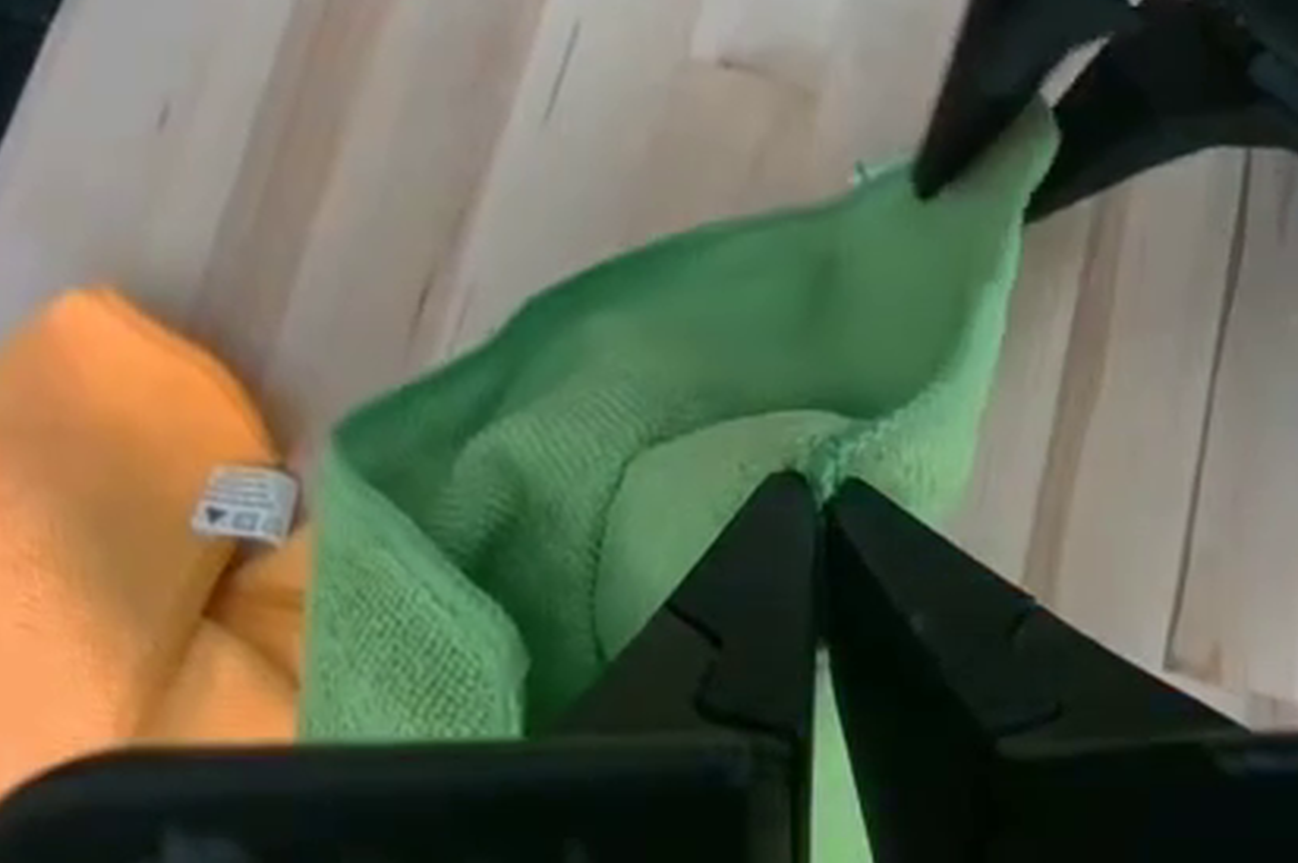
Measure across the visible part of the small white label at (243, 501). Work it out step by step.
True size ≈ 2.4 cm
Endpoints: (202, 496), (293, 509)
Apparent size = √((293 − 202)² + (509 − 496)²) = 92 px
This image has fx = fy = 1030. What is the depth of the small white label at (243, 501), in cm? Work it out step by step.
Depth = focal length × true size / apparent size = 1030 × 2.4 / 92 = 26.9 cm
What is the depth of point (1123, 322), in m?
0.309
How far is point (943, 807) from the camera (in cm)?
6.8
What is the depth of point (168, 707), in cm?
25.2
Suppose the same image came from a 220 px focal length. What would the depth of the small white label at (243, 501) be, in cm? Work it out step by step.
Depth = focal length × true size / apparent size = 220 × 2.4 / 92 = 5.7 cm
